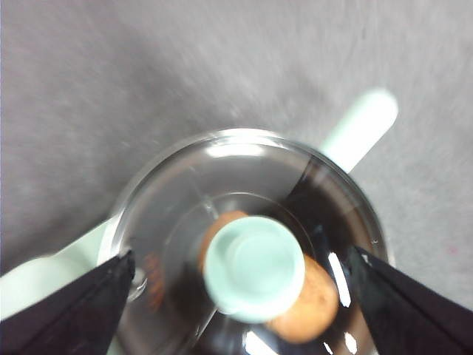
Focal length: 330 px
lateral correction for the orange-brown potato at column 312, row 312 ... right
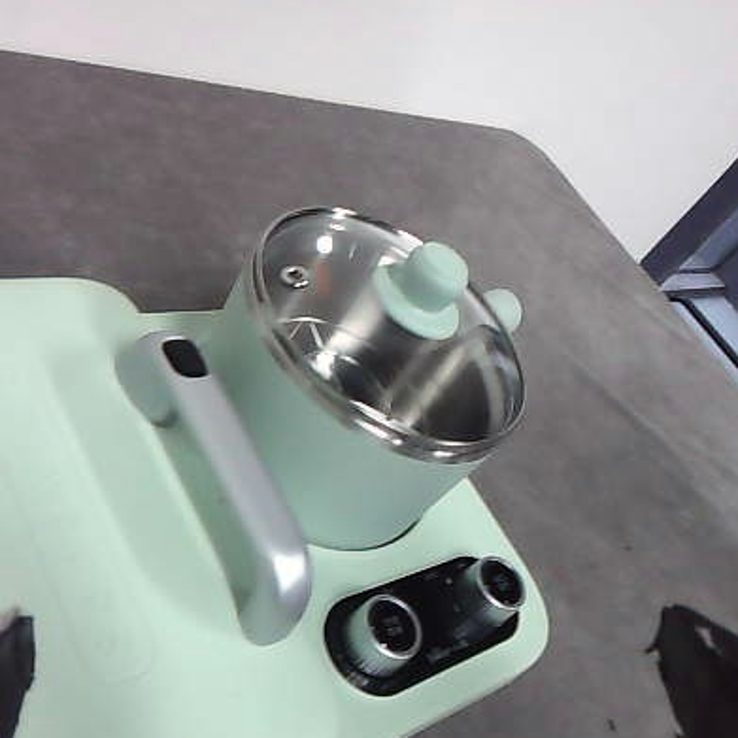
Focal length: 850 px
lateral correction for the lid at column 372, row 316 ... right
